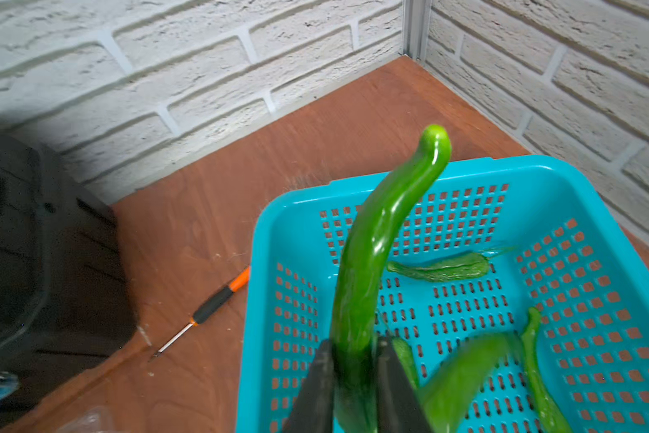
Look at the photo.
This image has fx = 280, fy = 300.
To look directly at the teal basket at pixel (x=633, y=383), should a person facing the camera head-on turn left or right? left
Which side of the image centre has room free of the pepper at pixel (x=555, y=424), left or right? left
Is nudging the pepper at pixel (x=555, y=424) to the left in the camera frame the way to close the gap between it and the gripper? yes
